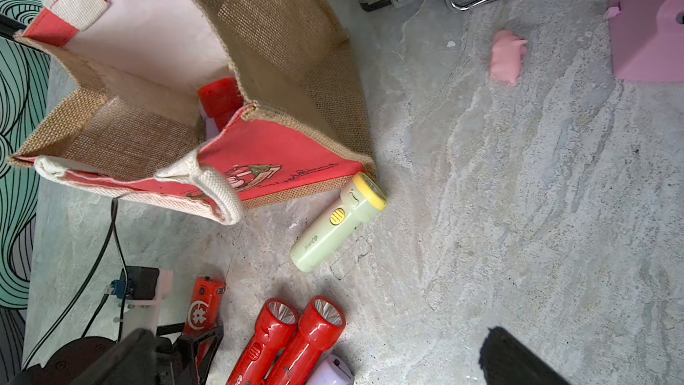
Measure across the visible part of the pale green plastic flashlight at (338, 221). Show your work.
Real size ≈ 12.2 cm
Opposite edges: (295, 265), (375, 185)
Size in pixels = sqrt((375 - 295)^2 + (265 - 185)^2) = 113 px
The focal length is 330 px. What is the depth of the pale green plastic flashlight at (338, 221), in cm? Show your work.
Distance from the camera = focal length * real size / size in pixels = 330 * 12.2 / 113 = 35.6 cm
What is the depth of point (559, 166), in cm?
31.3
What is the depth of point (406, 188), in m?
0.366
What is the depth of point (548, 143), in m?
0.319
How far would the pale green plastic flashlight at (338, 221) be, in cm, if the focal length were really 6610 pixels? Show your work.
Distance from the camera = focal length * real size / size in pixels = 6610 * 12.2 / 113 = 713.6 cm
